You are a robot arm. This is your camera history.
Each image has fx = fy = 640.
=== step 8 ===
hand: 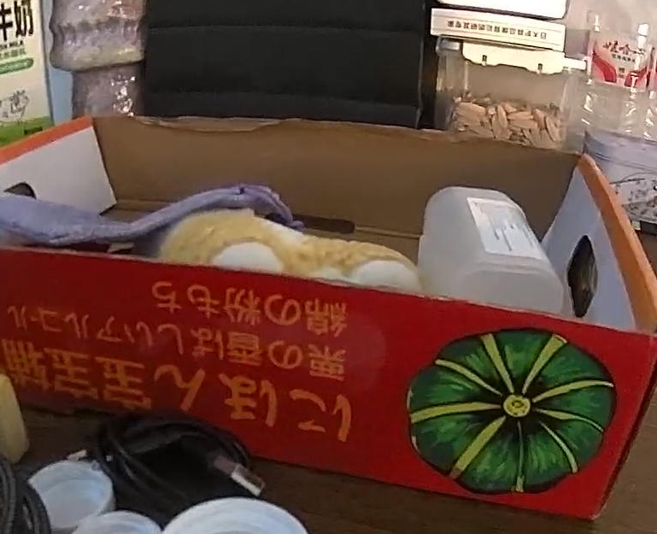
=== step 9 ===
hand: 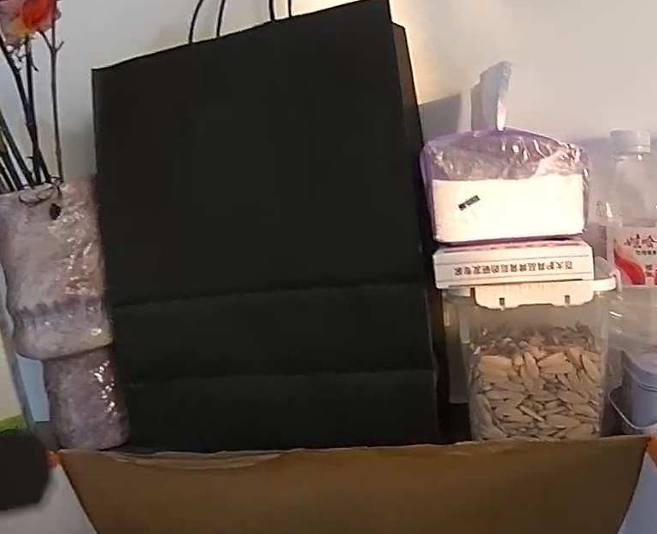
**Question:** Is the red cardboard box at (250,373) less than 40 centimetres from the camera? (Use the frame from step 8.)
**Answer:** Yes.

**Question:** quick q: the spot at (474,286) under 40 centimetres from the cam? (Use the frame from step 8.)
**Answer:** Yes.

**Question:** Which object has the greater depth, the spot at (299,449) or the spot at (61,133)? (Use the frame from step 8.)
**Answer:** The spot at (61,133).

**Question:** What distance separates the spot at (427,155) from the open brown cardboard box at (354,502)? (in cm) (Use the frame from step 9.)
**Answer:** Around 21.7 centimetres.

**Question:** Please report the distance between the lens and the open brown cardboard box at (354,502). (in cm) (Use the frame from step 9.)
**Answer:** Around 30.1 centimetres.

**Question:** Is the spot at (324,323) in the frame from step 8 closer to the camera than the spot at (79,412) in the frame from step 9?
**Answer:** Yes.

